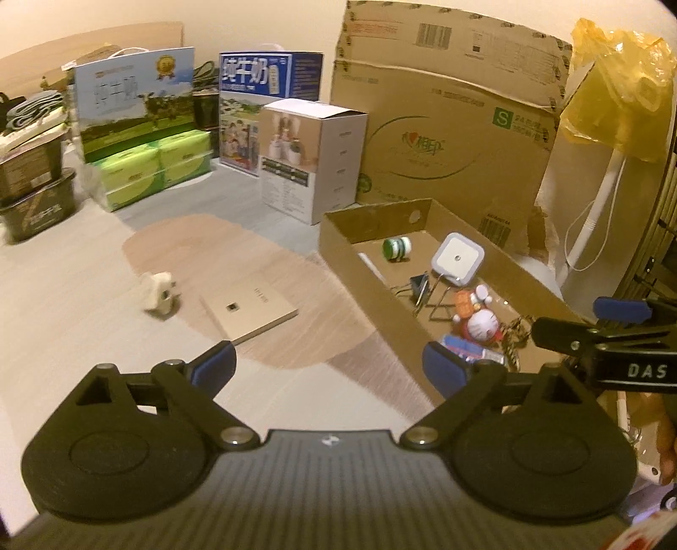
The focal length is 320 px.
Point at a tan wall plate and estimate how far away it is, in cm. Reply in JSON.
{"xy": [249, 311], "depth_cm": 34.7}
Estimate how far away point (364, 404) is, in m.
0.28
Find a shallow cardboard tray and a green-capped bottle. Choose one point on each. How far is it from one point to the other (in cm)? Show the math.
Shallow cardboard tray: at (339, 241), depth ≈ 39.5 cm
Green-capped bottle: at (397, 249), depth ≈ 44.9 cm
Offset across the image ≈ 8.7 cm
Depth offset = 44.9 − 39.5 = 5.4 cm
Distance = √(offset across the image² + depth offset²) = √(8.7² + 5.4²) = 10.2 cm
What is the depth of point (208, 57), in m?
1.38
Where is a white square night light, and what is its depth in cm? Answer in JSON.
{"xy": [458, 257], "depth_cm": 42.0}
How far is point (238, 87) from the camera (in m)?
0.57
